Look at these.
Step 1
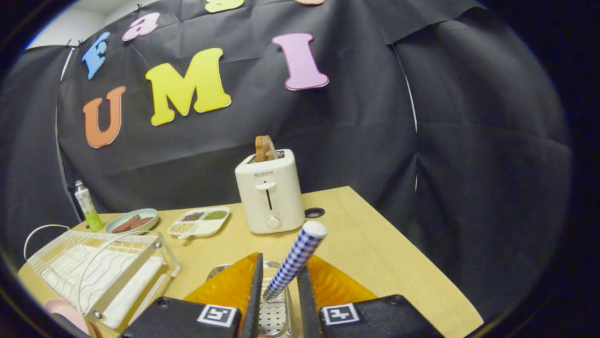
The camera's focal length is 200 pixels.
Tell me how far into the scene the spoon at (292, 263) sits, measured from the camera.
Roughly 9.9 cm.

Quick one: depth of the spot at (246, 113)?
67.7 cm.

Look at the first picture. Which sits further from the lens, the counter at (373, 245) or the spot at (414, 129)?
That would be the spot at (414, 129).

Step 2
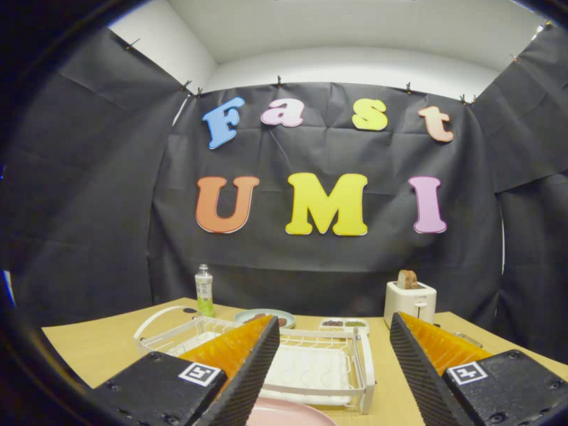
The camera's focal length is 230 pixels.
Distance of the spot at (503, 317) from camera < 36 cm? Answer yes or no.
no

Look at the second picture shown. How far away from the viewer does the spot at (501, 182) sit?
About 73.0 cm from the camera.

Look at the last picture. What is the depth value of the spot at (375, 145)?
Roughly 101.3 cm.

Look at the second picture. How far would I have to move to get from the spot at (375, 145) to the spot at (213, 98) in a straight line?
Close to 105.9 cm.

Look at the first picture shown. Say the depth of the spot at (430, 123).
Approximately 61.9 cm.

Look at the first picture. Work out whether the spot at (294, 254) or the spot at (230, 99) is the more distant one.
The spot at (230, 99) lies farther out.

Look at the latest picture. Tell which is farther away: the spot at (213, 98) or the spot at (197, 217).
The spot at (213, 98) is the more distant one.

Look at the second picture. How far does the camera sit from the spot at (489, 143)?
Approximately 80.1 cm.

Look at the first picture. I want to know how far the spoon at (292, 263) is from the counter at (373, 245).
It's about 26.2 cm.

